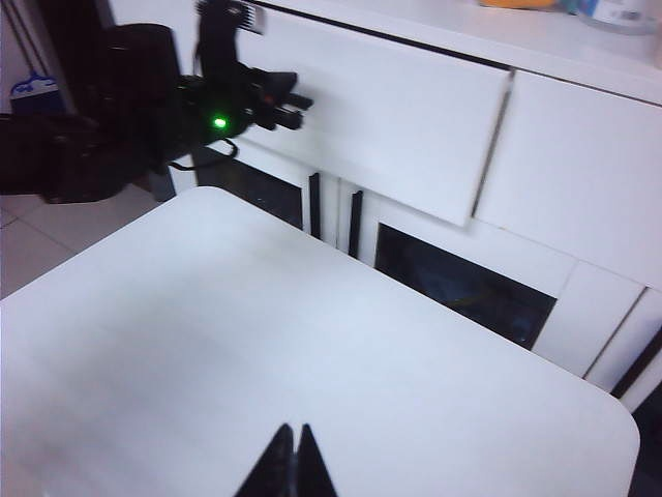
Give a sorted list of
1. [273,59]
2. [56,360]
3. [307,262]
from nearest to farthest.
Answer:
[56,360] < [273,59] < [307,262]

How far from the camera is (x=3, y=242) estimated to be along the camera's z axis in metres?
1.687

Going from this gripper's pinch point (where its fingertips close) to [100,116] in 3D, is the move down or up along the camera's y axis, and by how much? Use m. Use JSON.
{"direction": "up", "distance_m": 0.143}

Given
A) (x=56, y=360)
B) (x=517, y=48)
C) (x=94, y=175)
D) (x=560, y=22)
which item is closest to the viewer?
(x=94, y=175)

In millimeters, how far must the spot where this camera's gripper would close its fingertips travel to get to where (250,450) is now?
436

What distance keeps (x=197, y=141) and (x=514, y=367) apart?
0.442 m

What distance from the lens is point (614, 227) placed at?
1.603ft

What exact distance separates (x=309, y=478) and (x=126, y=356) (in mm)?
553

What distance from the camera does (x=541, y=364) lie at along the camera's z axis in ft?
1.880

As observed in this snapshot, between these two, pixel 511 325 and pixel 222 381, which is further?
pixel 511 325

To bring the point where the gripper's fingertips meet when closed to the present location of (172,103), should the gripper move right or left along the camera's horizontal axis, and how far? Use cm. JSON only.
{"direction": "left", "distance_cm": 13.2}

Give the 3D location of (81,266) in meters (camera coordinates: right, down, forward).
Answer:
(-0.364, 0.028, 0.674)

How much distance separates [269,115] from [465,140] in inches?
8.61

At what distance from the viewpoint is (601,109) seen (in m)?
0.430

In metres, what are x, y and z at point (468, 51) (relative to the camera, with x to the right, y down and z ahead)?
(0.130, -0.195, 0.470)

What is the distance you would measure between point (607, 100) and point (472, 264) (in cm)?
26.8

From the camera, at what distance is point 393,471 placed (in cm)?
47.6

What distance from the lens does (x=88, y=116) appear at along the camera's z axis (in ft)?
1.280

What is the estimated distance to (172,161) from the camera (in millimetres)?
438

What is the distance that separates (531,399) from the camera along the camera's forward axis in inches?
21.21

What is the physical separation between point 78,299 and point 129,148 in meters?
0.325

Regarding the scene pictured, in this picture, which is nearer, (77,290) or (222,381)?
(222,381)

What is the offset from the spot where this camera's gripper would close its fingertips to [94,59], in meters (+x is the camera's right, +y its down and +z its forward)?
(-0.183, -0.185, 0.278)

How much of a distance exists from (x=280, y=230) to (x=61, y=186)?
1.284ft

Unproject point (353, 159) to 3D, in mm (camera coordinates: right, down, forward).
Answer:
(22, -119, 645)

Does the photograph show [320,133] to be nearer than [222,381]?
No

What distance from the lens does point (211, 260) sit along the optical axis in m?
0.689
